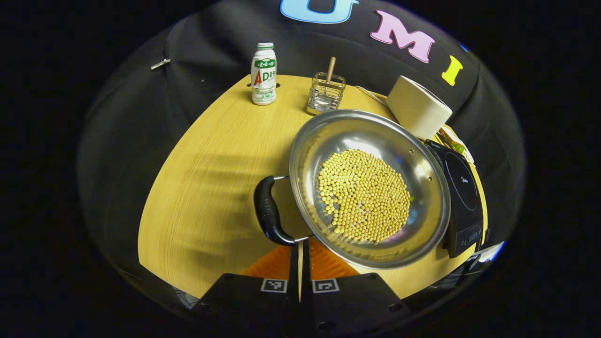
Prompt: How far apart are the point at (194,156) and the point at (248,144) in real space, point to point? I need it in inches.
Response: From the point at (194,156) to the point at (248,144) it is 4.3 in.

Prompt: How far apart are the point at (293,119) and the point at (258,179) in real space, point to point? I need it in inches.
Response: From the point at (293,119) to the point at (258,179) it is 7.2 in.

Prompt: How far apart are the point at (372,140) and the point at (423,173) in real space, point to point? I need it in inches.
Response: From the point at (372,140) to the point at (423,173) it is 5.4 in.

